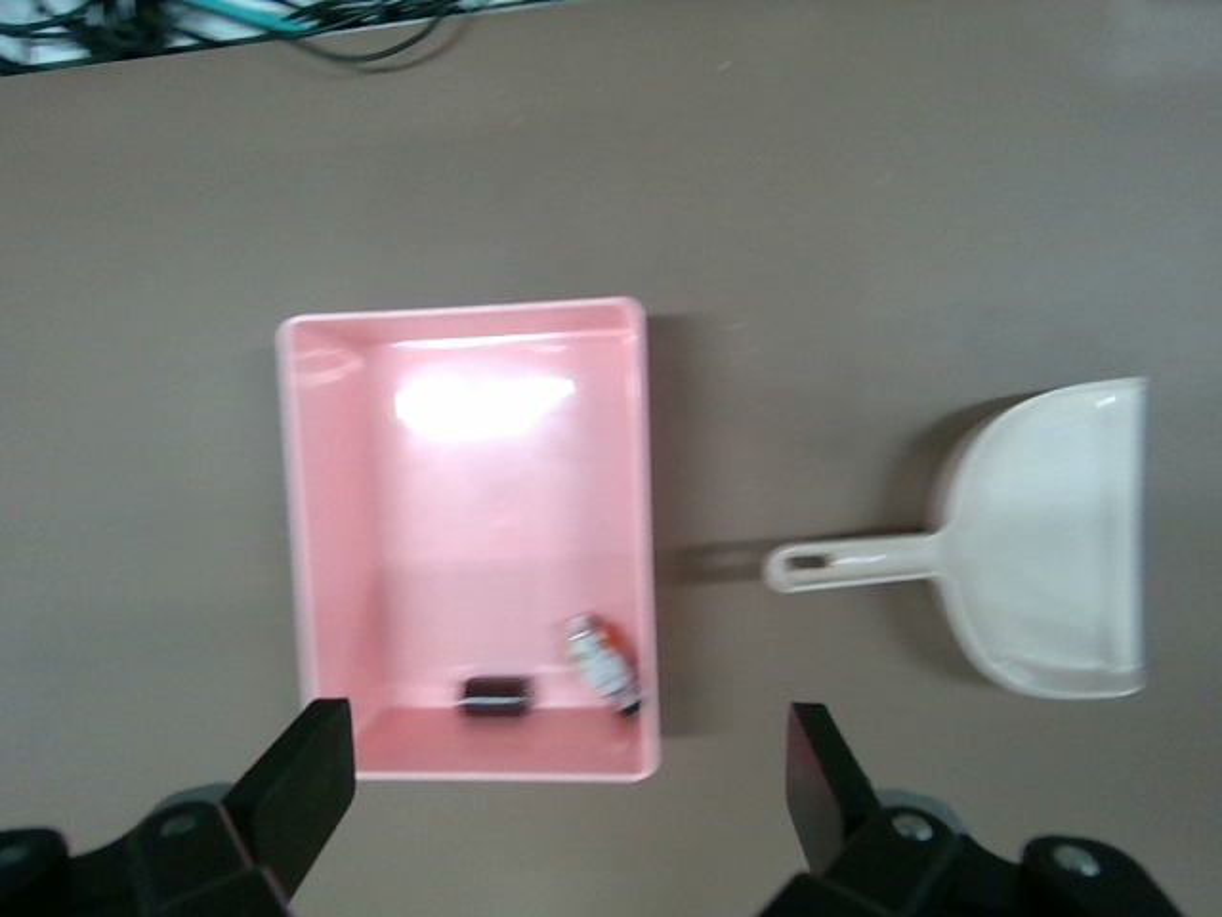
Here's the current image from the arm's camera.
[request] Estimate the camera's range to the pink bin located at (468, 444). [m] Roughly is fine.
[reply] Its depth is about 0.59 metres.
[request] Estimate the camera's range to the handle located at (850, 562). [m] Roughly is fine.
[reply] Its depth is about 0.54 metres.
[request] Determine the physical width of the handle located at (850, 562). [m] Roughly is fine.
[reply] It measures about 0.03 metres.
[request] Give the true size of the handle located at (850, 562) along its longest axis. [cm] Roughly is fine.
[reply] 13 centimetres, roughly.
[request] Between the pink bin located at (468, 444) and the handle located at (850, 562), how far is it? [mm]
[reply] roughly 307 millimetres
